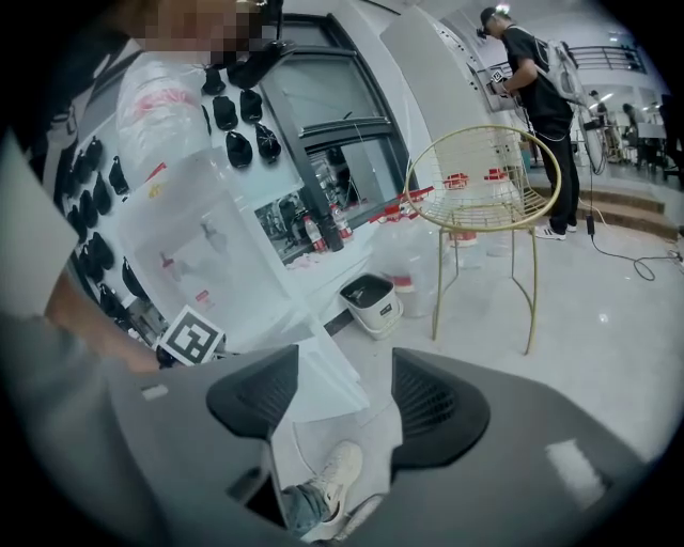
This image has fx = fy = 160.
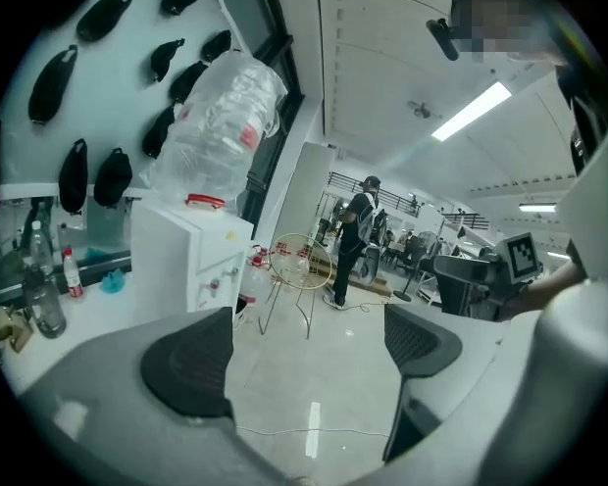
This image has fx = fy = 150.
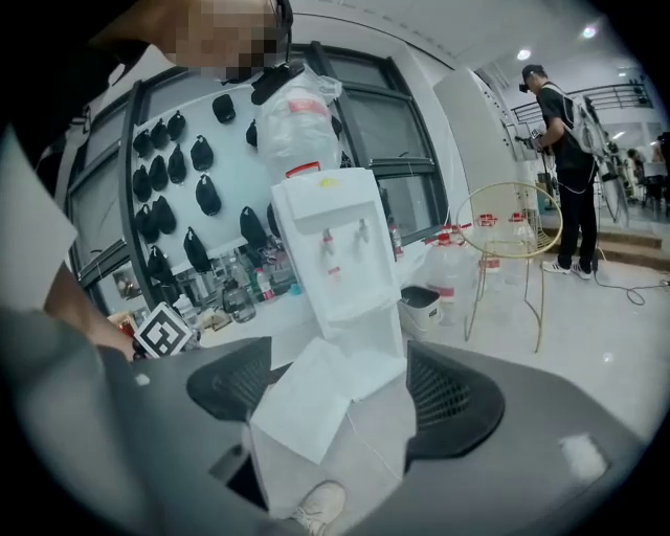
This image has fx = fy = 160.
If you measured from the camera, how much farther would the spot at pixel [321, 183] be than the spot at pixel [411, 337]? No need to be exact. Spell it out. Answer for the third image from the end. fifteen inches
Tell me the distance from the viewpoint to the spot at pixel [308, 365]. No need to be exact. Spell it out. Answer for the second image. thirty-three inches
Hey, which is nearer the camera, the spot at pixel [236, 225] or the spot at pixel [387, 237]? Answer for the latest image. the spot at pixel [387, 237]
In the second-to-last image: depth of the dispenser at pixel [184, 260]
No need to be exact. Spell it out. ten inches
